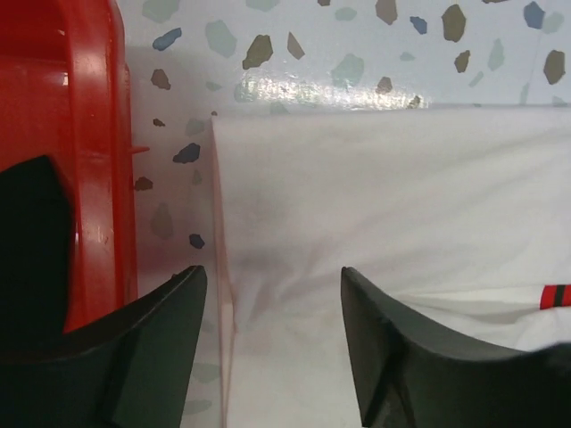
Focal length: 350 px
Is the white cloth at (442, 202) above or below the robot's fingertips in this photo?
above

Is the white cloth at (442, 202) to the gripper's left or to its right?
right

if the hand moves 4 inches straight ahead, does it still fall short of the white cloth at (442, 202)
no

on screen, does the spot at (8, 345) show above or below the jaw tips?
below

